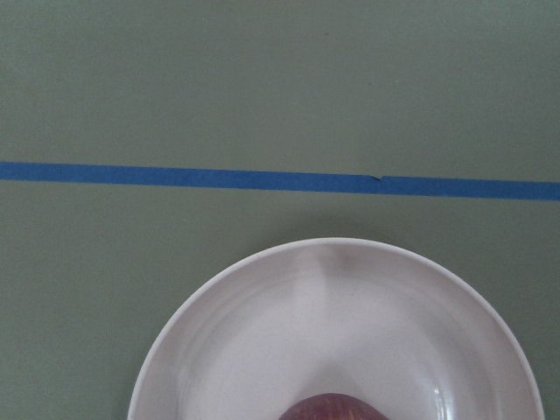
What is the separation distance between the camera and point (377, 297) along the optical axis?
213 mm

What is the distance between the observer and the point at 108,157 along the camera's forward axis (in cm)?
22.3

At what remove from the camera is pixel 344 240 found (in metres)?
0.194

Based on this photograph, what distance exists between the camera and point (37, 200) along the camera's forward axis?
0.223 meters

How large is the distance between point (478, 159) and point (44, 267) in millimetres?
244

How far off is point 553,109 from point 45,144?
27.9 centimetres

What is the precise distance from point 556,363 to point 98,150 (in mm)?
275

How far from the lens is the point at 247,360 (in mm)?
214

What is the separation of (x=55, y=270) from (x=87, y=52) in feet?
0.398

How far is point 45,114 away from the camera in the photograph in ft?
0.733

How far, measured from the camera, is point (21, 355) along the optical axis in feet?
0.727

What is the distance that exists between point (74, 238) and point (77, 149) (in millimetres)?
49

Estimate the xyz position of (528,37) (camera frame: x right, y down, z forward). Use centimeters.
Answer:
(13.6, -9.6, 22.2)

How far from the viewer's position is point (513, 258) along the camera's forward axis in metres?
0.220

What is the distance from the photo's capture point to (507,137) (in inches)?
8.71

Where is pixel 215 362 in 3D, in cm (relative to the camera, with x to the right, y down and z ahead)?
(-3.4, 7.9, 21.3)

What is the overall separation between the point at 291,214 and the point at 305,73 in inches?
3.06

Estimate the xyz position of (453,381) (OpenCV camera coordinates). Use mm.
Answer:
(91, 89, 212)
